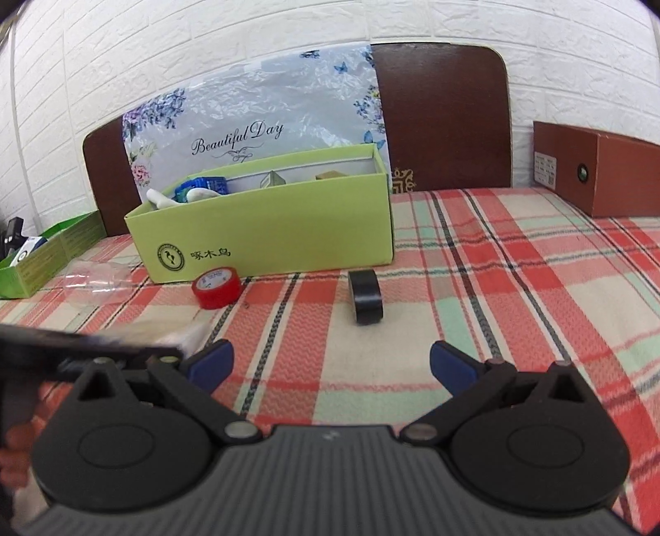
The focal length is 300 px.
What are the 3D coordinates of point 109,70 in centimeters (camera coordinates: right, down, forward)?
(-46.1, -41.1, 41.5)

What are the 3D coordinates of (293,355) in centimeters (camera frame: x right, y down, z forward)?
(-2.4, 5.9, 19.8)

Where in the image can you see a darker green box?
(45, 252)

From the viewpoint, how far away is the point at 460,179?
17.36 inches

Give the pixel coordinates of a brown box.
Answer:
[594,169]

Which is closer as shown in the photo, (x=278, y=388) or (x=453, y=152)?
(x=278, y=388)

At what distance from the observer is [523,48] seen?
33.2 cm

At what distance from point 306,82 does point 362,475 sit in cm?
47.6

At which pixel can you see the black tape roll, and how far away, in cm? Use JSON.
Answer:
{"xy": [366, 297], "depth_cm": 20.7}

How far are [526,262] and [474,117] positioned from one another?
10.64 inches

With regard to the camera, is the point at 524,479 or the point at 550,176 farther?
the point at 550,176

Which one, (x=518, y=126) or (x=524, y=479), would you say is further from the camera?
(x=518, y=126)

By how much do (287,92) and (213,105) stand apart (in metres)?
0.127

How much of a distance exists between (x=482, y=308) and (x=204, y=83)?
0.507 metres

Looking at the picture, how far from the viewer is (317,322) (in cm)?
22.5

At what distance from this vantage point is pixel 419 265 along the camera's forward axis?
27.3 cm

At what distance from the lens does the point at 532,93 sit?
0.368m

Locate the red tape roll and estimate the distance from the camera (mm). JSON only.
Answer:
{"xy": [215, 287], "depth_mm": 256}

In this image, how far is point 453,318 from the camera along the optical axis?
0.205 meters

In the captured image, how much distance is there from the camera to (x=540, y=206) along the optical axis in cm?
33.0

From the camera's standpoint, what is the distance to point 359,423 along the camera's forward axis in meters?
0.146
